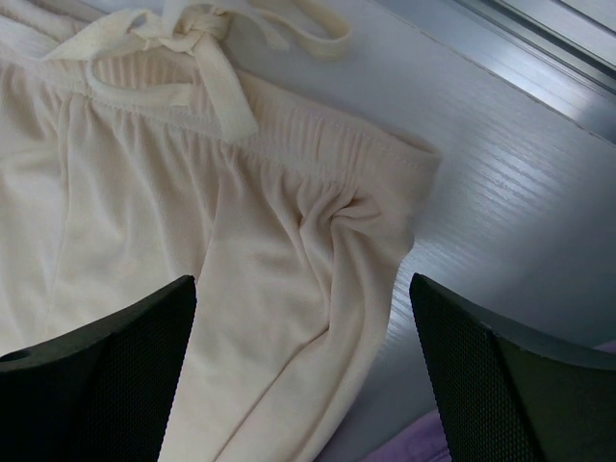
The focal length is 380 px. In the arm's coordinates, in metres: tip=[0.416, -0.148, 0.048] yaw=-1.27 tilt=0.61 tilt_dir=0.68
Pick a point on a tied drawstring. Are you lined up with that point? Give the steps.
Tied drawstring: pixel (193, 38)
Spot straight below the gripper: (317, 258)
Error right in the picture ≈ -0.047 m
Error up in the picture ≈ 0.094 m
Picture right, in the arm's axes = (cos(yaw), sin(yaw)) = (cos(-1.27), sin(-1.27)) = (0.296, -0.955)
Picture up, in the arm's axes = (-sin(yaw), cos(yaw)) = (0.955, 0.296)
Move = error right * picture right + error up * picture up = -0.047 * (0.296, -0.955) + 0.094 * (0.955, 0.296) = (0.076, 0.073) m
New position = tip + move = (0.416, -0.148) + (0.076, 0.073) = (0.492, -0.075) m
Length of the move = sqrt(0.076^2 + 0.073^2) = 0.105 m
Lined up (within 0.02 m)? 0.105 >= 0.02, so no
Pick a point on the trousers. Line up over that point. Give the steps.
Trousers: pixel (144, 212)
Spot straight below the gripper: (317, 258)
Error right in the picture ≈ -0.088 m
Error up in the picture ≈ 0.019 m
Picture right, in the arm's axes = (cos(yaw), sin(yaw)) = (cos(-1.27), sin(-1.27)) = (0.296, -0.955)
Picture up, in the arm's axes = (-sin(yaw), cos(yaw)) = (0.955, 0.296)
Move = error right * picture right + error up * picture up = -0.088 * (0.296, -0.955) + 0.019 * (0.955, 0.296) = (-0.008, 0.090) m
New position = tip + move = (0.416, -0.148) + (-0.008, 0.090) = (0.408, -0.058) m
Length of the move = sqrt((-0.008)^2 + 0.090^2) = 0.090 m
Already lined up (within 0.02 m)? 0.090 >= 0.02, so no
